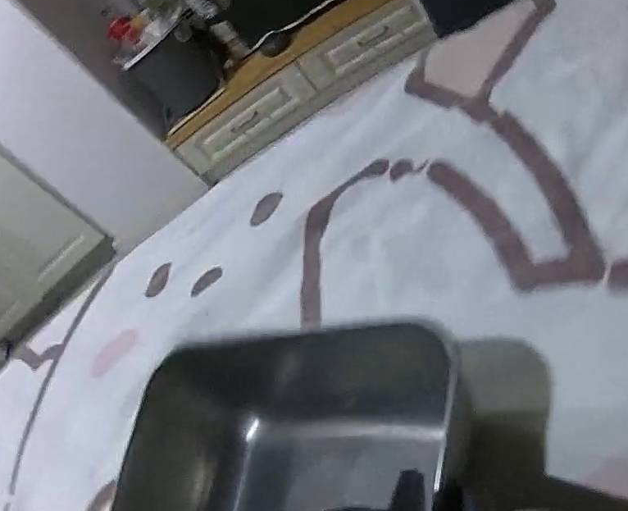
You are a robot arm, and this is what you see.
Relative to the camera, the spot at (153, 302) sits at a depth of 14.6 inches.
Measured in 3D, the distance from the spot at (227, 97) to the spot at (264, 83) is 5.1 inches.
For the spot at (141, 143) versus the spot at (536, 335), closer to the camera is the spot at (536, 335).
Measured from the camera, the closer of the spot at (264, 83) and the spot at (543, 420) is the spot at (543, 420).
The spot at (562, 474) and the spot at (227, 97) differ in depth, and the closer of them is the spot at (562, 474).
